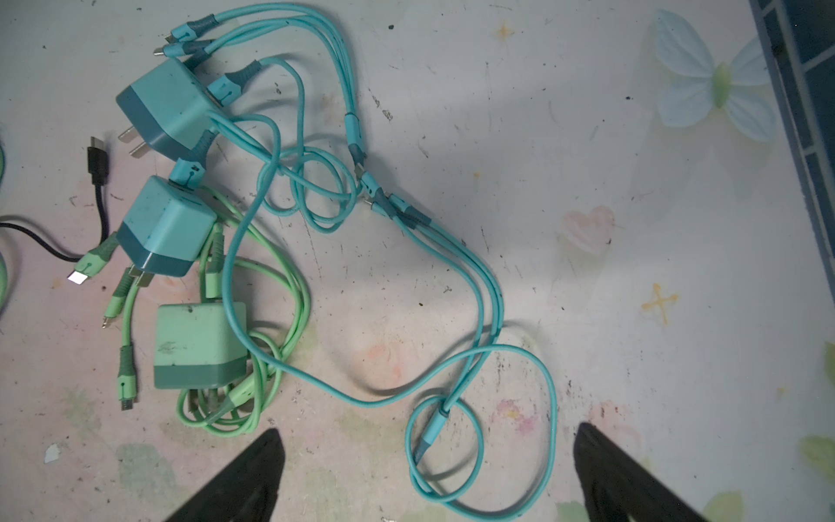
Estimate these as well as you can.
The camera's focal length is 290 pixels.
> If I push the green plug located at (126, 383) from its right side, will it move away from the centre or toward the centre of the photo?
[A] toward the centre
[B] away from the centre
B
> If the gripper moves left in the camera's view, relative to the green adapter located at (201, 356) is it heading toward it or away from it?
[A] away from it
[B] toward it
B
